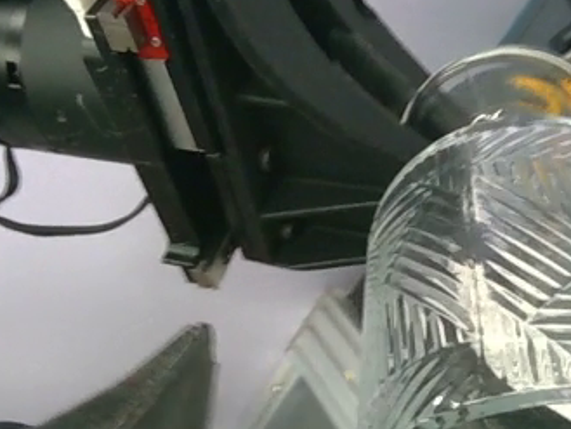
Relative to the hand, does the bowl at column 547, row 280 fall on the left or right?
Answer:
Right
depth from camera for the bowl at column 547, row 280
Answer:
4.2 inches
